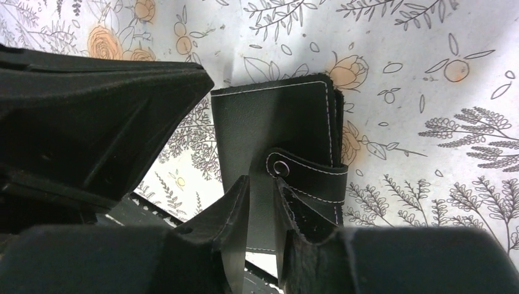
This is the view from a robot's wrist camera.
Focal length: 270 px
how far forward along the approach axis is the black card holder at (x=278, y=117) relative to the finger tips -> 2.1 centimetres from the fingertips.
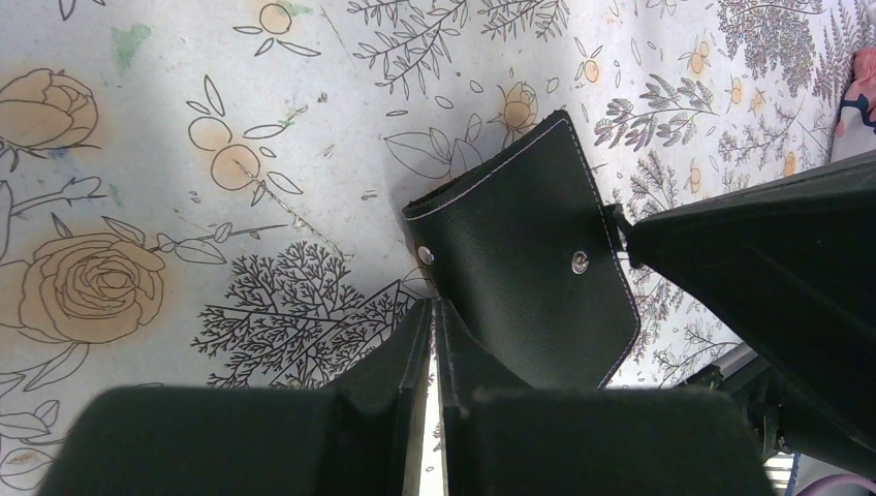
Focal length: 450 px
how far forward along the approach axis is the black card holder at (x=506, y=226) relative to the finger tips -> 1.9 centimetres from the fingertips.
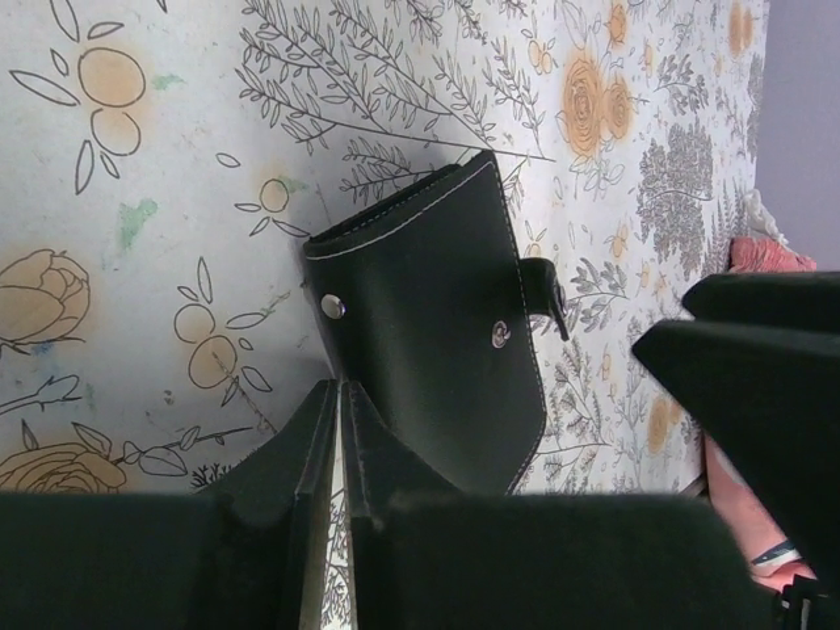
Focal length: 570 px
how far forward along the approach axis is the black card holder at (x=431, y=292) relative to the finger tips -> 2.3 centimetres from the fingertips.
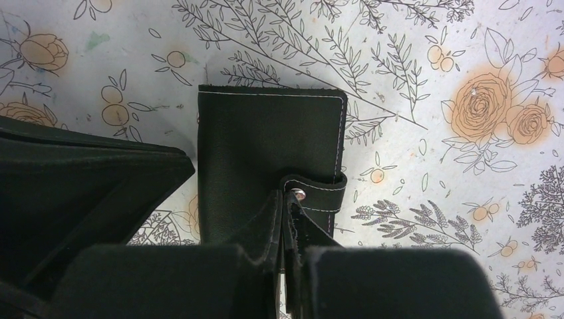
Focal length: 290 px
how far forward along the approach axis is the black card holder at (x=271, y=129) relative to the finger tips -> 2.7 centimetres from the fingertips.
